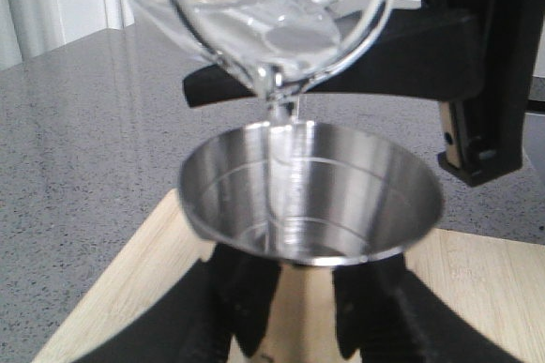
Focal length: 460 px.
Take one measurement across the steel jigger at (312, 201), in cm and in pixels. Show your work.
Real span ≈ 4.7 cm
Edge pixels: (286, 125), (361, 341)
Span in pixels = sqrt((361 - 286)^2 + (341 - 125)^2) = 229 px
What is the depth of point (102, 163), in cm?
40.3
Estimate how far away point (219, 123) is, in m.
0.492
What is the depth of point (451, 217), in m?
0.369
